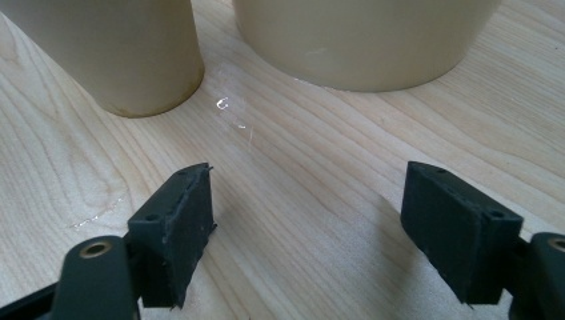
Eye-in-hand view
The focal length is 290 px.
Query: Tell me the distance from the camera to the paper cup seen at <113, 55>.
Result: That's 9.8 centimetres.
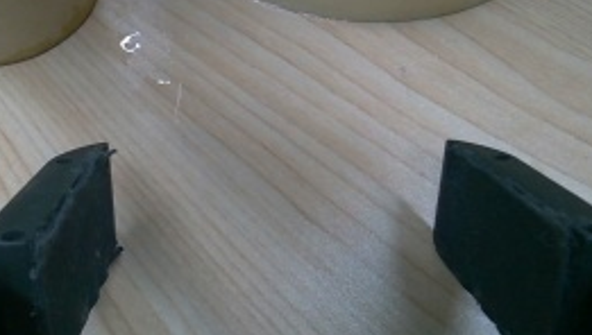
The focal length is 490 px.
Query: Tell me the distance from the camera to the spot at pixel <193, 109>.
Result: That's 11.9 centimetres.
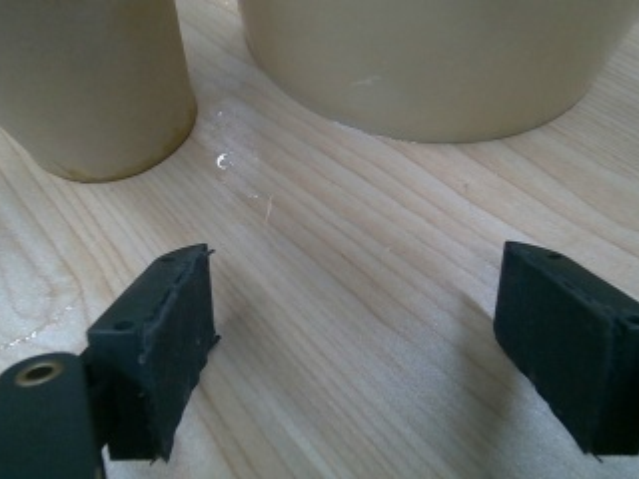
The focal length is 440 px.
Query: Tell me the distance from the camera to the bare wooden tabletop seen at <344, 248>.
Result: That's 11.7 centimetres.
